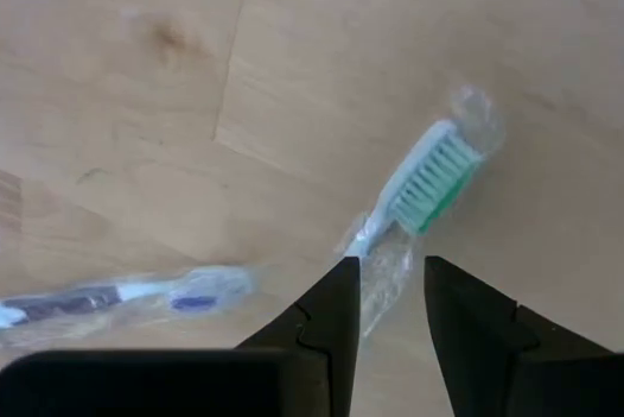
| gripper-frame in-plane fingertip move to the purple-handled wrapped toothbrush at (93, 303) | Left: 0.133 m; down: 0.050 m. |
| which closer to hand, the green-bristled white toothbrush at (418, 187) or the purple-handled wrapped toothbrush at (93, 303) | The green-bristled white toothbrush. |
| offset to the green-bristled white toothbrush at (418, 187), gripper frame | Right: 0.008 m; up: 0.021 m; forward: 0.013 m. |
